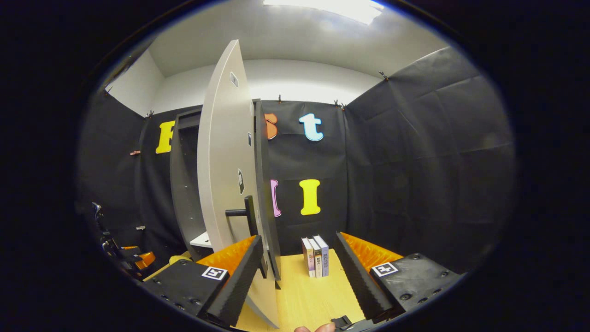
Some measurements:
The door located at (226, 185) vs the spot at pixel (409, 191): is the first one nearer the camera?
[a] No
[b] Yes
[b]
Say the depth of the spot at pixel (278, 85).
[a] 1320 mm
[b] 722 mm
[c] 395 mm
[a]
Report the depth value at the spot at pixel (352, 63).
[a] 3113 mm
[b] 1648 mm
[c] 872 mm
[b]
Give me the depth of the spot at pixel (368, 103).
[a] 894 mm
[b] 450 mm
[a]
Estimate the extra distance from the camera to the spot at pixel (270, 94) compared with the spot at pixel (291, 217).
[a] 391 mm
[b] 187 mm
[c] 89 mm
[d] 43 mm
[b]
